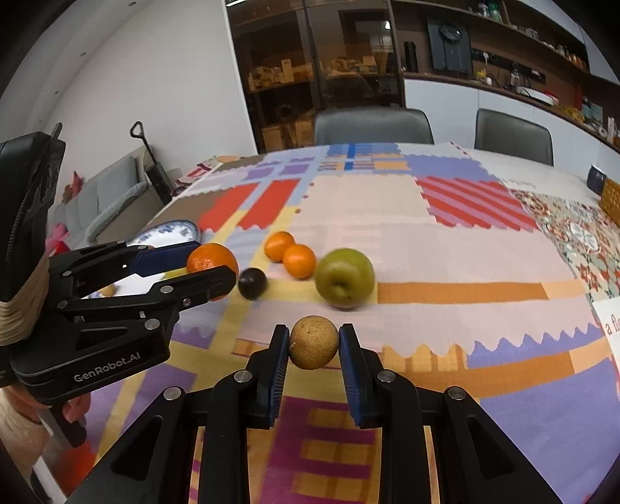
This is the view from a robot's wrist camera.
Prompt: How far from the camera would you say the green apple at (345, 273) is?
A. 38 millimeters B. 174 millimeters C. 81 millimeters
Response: B

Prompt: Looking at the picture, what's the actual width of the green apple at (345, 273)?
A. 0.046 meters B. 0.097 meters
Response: A

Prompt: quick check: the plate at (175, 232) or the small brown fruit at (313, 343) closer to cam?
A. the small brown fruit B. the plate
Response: A

